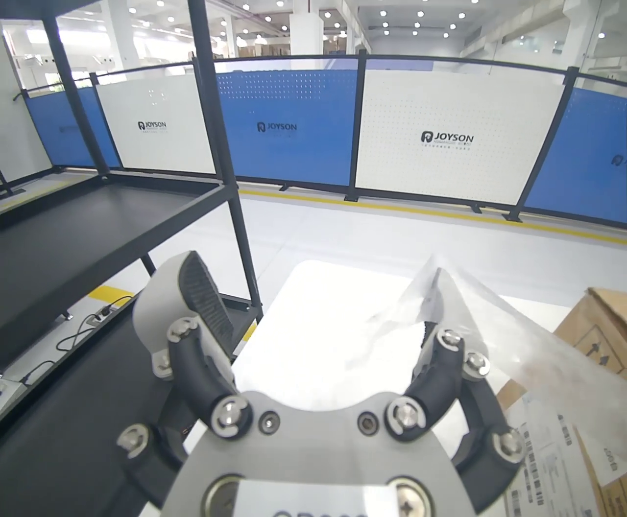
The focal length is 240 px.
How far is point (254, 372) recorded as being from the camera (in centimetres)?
26.6

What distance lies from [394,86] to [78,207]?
7.094 ft

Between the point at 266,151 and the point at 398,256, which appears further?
the point at 266,151

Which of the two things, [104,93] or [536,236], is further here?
[104,93]

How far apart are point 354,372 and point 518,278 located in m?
1.693

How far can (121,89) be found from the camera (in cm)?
223.6

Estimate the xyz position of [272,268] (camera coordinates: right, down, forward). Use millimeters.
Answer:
(-290, 59, 1461)

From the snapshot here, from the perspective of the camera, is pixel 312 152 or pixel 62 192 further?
pixel 312 152

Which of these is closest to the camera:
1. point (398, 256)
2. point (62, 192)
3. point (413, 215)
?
point (62, 192)

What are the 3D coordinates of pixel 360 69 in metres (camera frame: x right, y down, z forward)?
(0.323, -1.497, 1.788)

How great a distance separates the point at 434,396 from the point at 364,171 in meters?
2.381

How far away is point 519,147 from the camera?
181.4 centimetres

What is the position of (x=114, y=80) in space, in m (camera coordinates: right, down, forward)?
(-2.170, -1.879, 2.266)

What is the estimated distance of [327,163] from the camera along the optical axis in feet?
7.466

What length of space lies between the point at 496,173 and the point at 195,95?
2861 mm

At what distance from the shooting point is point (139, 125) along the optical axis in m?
2.390

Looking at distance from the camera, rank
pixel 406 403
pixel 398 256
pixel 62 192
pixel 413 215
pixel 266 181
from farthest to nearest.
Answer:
1. pixel 266 181
2. pixel 413 215
3. pixel 398 256
4. pixel 62 192
5. pixel 406 403

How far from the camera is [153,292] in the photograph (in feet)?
0.266

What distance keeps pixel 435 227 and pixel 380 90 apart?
1.209m

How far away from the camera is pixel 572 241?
178.9 cm

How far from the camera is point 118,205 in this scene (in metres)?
0.396

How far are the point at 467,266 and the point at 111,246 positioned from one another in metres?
1.758

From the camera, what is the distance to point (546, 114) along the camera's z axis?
1632 mm
